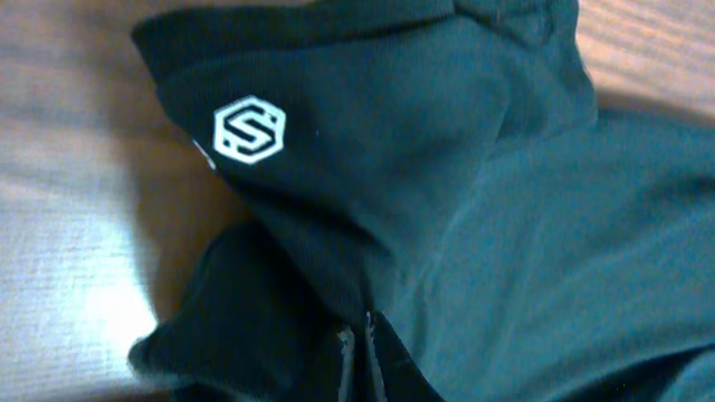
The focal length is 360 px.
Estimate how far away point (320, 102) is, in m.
0.124
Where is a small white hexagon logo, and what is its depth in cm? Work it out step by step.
Pixel: (248, 130)
Opposite edges: (213, 127), (284, 132)
Size in pixels = √((284 - 213)² + (132 - 127)²) = 71 px
True size ≈ 2.2 cm
Depth = focal length · true size / size in pixels = 360 · 2.2 / 71 = 11.2 cm
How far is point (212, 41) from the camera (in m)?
0.107
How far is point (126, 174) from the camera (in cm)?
11.1
